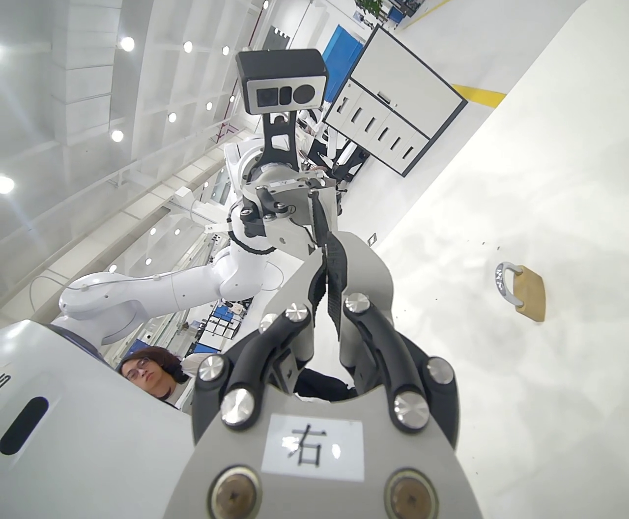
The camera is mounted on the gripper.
1. Does this frame include the padlock?
yes
2. Please report the distance between the lens and the surface at (x=398, y=156). Round it.
around 2.1 m
